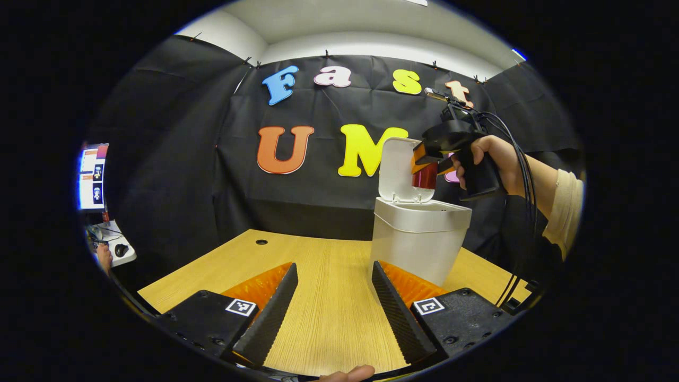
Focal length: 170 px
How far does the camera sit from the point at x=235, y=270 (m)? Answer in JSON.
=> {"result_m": 0.386}
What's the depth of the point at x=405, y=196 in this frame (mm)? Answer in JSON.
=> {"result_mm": 432}
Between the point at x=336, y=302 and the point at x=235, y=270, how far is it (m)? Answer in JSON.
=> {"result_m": 0.304}
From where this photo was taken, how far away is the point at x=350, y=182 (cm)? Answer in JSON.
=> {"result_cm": 76.7}
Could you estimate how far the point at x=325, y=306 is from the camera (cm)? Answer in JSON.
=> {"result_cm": 30.2}
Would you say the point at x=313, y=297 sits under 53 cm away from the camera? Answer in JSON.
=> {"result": true}
